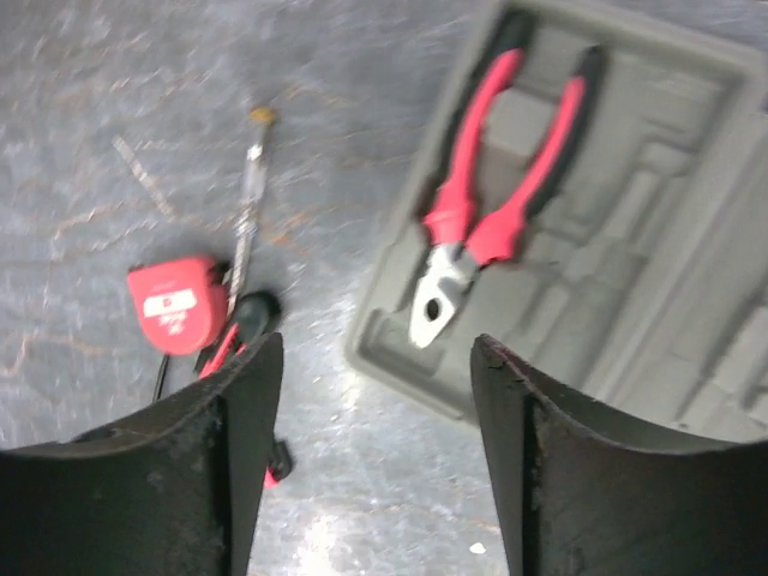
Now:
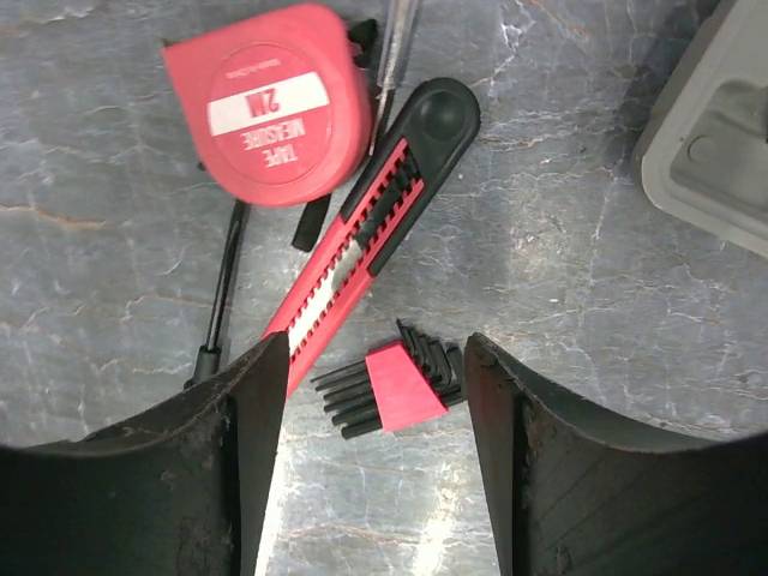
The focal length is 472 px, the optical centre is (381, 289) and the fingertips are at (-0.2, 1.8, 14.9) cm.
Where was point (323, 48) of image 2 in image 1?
[193, 279]
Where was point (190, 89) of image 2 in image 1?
[136, 293]
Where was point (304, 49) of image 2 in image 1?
[185, 279]
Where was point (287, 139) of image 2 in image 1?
[178, 321]
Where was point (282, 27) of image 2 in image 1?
[176, 268]
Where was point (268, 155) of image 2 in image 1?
[170, 328]
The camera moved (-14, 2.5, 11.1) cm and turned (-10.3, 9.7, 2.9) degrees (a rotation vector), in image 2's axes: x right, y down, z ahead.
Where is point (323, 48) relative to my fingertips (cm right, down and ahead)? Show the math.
Match in image 1: (193, 279)
Lens distortion: small
With the camera's turn undone = (193, 279) rotated by (10.3, -9.7, -2.9) degrees = (85, 201)
Disparity in x = 85 - 323 = -238 px
Pixels from centre = 85 - 381 = -296 px
Depth = (focal length * move right - pixels from centre * move ahead) / disparity = (472 * (-14) - (-296) * 11.1) / (-238) = (-6608 - (-3285.6)) / (-238) = -3322.4 / (-238) = 14.0 cm
Right of the camera = (x - centre x) * depth / focal length = (323 - 381) * 14.0 / 472 = -1.7 cm
Down from the camera = (y - centre y) * depth / focal length = (48 - 289) * 14.0 / 472 = -7.1 cm
Offset = (right, down, depth) - fingertips = (-1.7, -7.1, 14.0) - (-0.2, 1.8, 14.9) = (-1.5, -8.9, -0.9) cm
Between the fingers? no
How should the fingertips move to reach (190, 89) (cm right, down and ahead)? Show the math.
Match in image 1: (136, 293)
Lens distortion: small
With the camera's turn undone = (136, 293) rotated by (10.3, -9.7, -2.9) degrees = (18, 219)
Disparity in x = 18 - 190 = -172 px
Pixels from centre = 18 - 381 = -363 px
Depth = (focal length * move right - pixels from centre * move ahead) / disparity = (472 * (-14) - (-363) * 11.1) / (-172) = (-6608 - (-4029.3)) / (-172) = -2578.7 / (-172) = 15.0 cm
Right of the camera = (x - centre x) * depth / focal length = (190 - 381) * 15.0 / 472 = -6.1 cm
Down from the camera = (y - centre y) * depth / focal length = (89 - 289) * 15.0 / 472 = -6.4 cm
Offset = (right, down, depth) - fingertips = (-6.1, -6.4, 15.0) - (-0.2, 1.8, 14.9) = (-5.9, -8.2, 0.1) cm
Between the fingers? no
